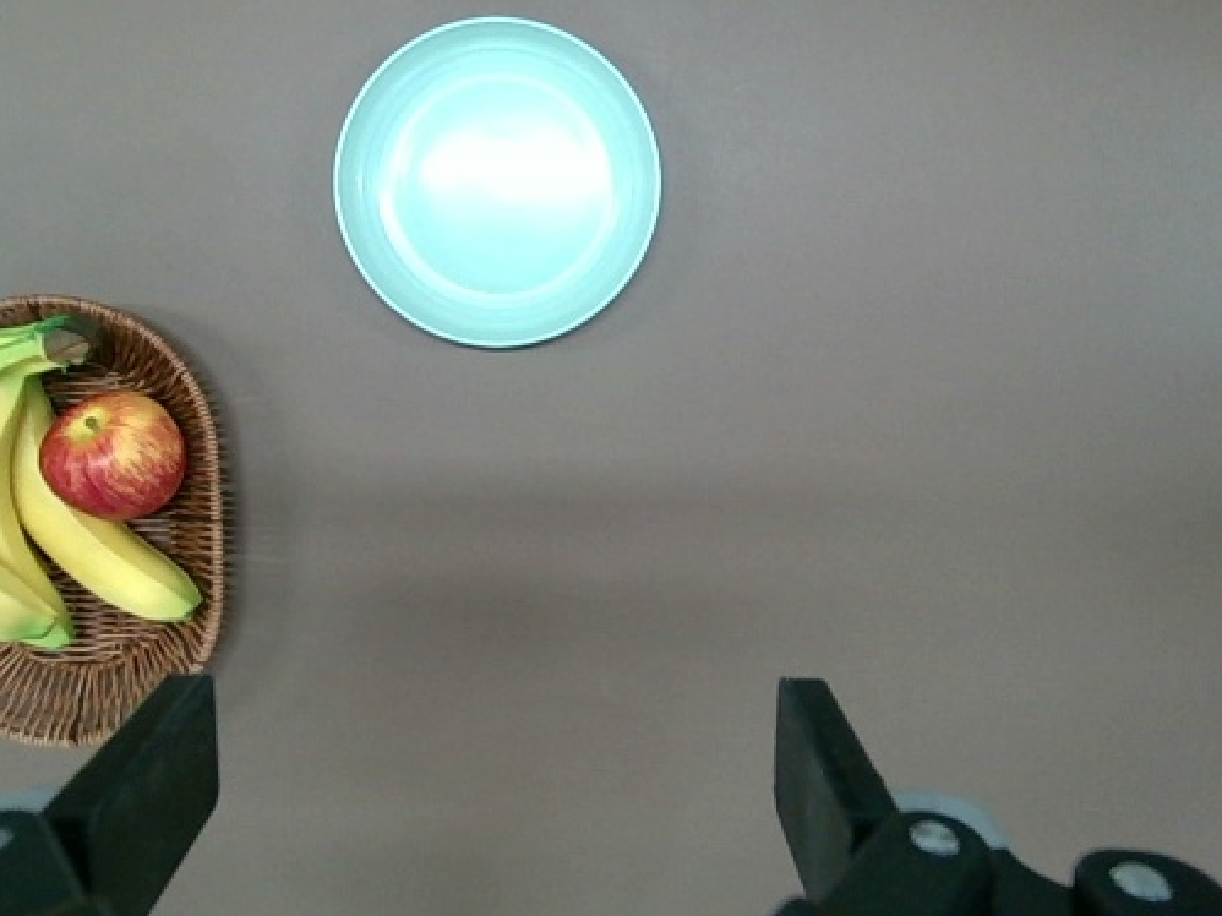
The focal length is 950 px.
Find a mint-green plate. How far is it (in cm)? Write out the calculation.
Pixel: (500, 182)
Endpoints: (498, 18), (498, 349)
Span in pixels = 349 - 18 = 331 px
Actual span ≈ 20.0 cm
Depth = focal length · actual span / span in pixels = 950 · 20.0 / 331 = 57.4 cm
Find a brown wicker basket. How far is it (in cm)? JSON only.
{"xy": [89, 672], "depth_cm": 60.3}
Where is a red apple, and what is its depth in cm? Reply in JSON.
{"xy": [113, 454], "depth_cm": 53.2}
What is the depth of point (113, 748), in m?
0.125
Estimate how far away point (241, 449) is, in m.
0.605
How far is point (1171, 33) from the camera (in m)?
0.592
